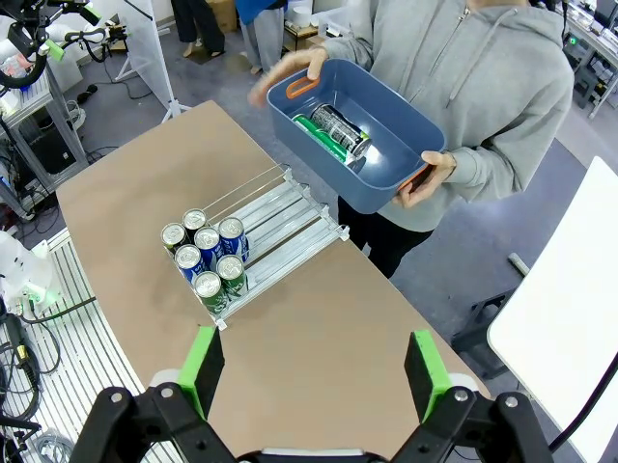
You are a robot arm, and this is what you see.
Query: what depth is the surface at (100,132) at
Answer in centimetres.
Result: 213.5 cm.
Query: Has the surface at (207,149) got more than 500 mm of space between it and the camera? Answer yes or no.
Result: Yes.
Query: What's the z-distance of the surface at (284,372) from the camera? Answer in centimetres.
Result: 69.3 cm.
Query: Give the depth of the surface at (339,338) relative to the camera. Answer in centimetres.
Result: 73.5 cm.
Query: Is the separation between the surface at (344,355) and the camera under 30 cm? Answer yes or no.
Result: No.
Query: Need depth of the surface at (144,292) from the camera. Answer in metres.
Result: 0.751 m.
